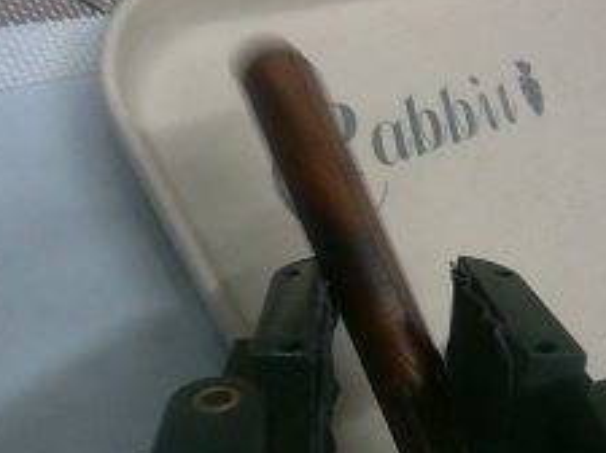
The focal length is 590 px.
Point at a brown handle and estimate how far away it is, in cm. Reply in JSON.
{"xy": [359, 289], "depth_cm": 9.2}
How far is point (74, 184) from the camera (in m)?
0.118
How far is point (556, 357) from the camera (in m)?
0.073
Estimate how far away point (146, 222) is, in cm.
12.1
